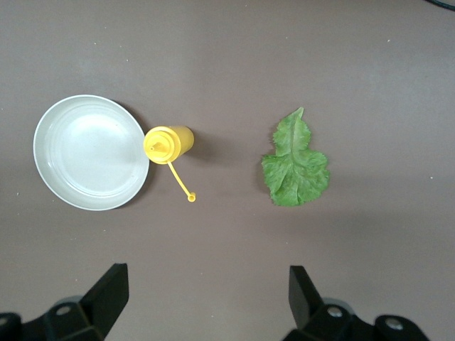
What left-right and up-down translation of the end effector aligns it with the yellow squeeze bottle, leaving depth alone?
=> I'd say 6.5 centimetres left and 7.5 centimetres up.
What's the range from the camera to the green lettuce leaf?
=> Roughly 47.5 centimetres.
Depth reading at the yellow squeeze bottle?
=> Estimated at 33.2 centimetres.
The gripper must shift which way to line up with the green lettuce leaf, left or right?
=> For the green lettuce leaf, it's right.
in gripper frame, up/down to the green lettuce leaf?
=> That's 2.0 centimetres up, gripper frame.
